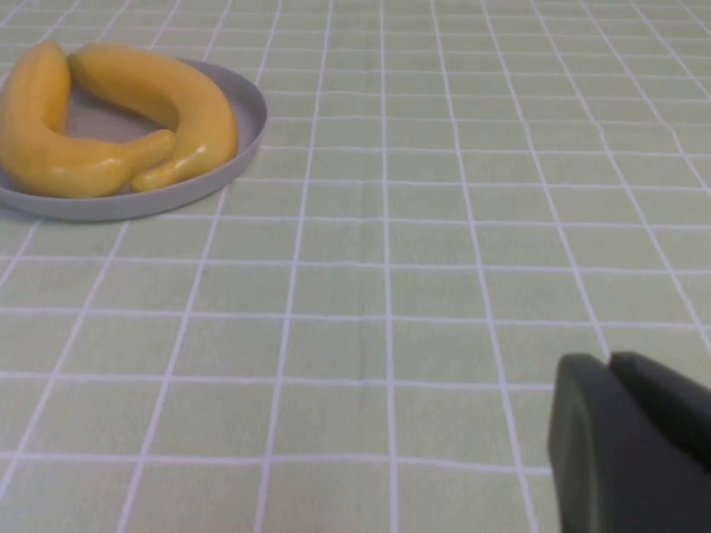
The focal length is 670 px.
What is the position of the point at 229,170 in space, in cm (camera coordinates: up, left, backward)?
(5.7, 6.4, -36.9)

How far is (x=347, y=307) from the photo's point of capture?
12.10 inches

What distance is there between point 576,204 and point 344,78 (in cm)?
19.6

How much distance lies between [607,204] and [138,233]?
0.255 m

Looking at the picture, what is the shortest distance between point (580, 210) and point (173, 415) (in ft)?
0.799

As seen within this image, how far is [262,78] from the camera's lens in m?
0.476

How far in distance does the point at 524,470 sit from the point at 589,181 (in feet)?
0.681

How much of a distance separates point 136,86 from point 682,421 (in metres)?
0.384

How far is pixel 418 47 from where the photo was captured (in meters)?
0.526

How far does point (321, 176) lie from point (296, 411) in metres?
0.167

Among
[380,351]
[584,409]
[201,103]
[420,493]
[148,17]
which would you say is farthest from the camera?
[148,17]

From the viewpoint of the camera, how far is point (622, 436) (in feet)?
0.281

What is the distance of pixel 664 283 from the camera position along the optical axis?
1.078ft

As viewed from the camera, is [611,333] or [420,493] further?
[611,333]

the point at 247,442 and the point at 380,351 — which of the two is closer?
the point at 247,442

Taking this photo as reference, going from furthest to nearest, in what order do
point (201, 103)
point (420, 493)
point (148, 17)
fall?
1. point (148, 17)
2. point (201, 103)
3. point (420, 493)

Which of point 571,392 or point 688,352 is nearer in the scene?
point 571,392

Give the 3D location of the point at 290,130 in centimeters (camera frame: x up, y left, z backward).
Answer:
(9.1, 3.5, -42.4)

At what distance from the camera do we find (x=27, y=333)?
0.288 m

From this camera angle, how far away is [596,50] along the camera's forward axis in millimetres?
531

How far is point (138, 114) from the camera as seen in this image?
0.428m

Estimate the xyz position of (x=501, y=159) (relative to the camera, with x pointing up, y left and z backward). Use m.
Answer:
(0.070, -0.095, -0.409)

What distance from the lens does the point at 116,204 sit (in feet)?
1.113
